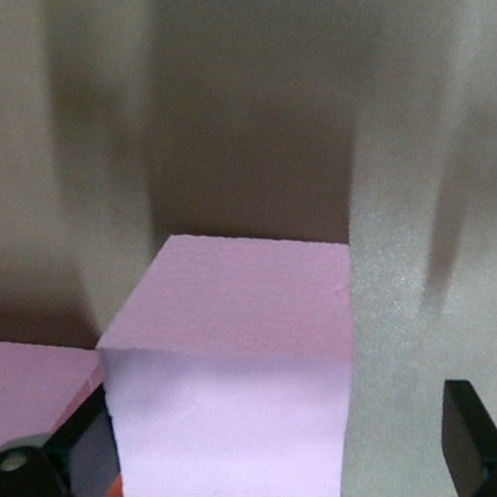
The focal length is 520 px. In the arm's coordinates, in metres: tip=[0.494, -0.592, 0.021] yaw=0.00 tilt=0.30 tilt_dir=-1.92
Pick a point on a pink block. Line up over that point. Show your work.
Pink block: at (233, 392)
Where the gripper would land: (290, 406)
Offset right in the image ≈ -0.007 m
Offset up in the image ≈ 0.033 m
Image right, in the arm's axes = (cos(yaw), sin(yaw)) = (cos(0.00), sin(0.00)) = (1.000, 0.000)
Image up, in the arm's axes = (-sin(yaw), cos(yaw)) = (0.000, 1.000)
Move = offset right × image right + offset up × image up = -0.007 × (1.000, 0.000) + 0.033 × (0.000, 1.000) = (-0.007, 0.033) m
Target = tip + move = (0.494, -0.592) + (-0.007, 0.033) = (0.487, -0.559) m
Length of the move = √((-0.007)² + 0.033²) = 0.034 m
Lined up before the move (within 0.02 m)? 0.034 ≥ 0.02, so no
